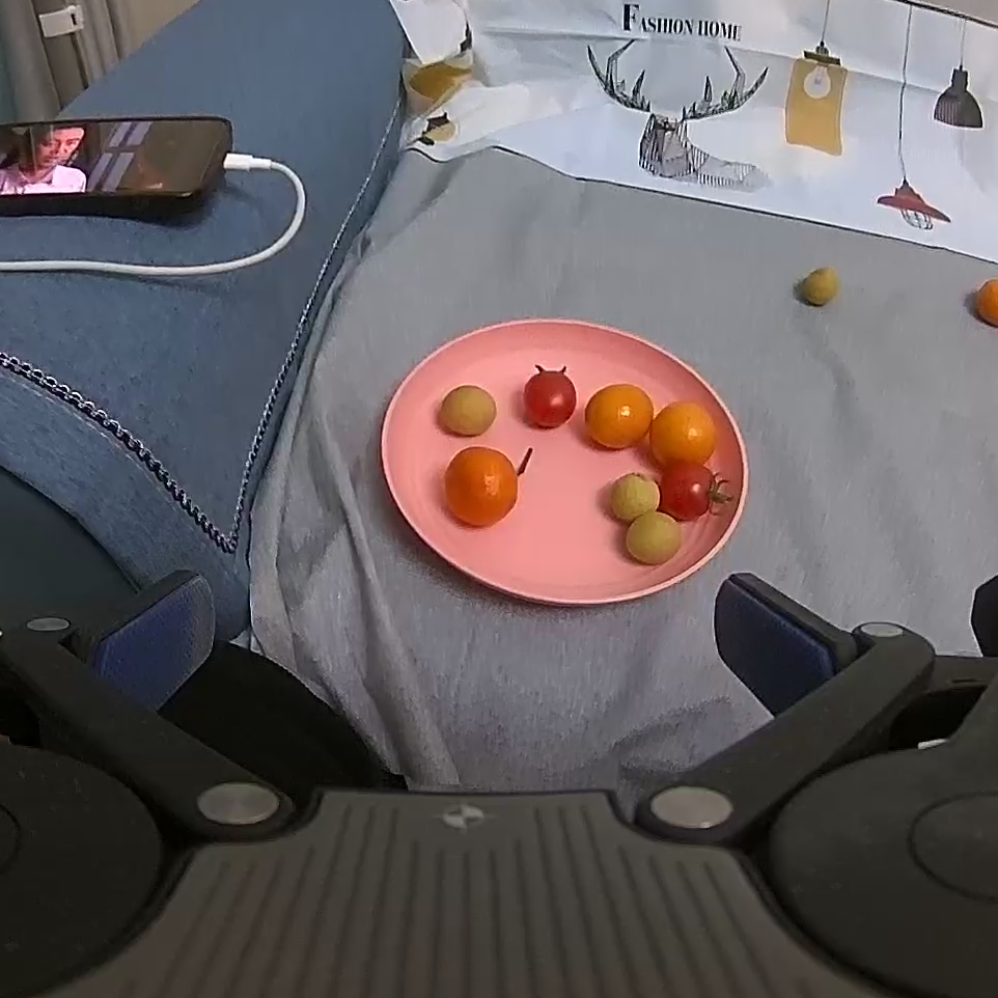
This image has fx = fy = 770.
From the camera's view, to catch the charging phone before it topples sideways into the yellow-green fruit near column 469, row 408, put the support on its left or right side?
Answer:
right
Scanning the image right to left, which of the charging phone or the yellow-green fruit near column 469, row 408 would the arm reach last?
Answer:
the charging phone
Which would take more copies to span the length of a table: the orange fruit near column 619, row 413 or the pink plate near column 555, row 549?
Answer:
the orange fruit
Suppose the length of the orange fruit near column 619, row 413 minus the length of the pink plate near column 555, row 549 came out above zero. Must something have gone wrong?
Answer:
yes
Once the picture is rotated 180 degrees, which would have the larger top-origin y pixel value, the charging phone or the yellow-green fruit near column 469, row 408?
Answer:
the charging phone
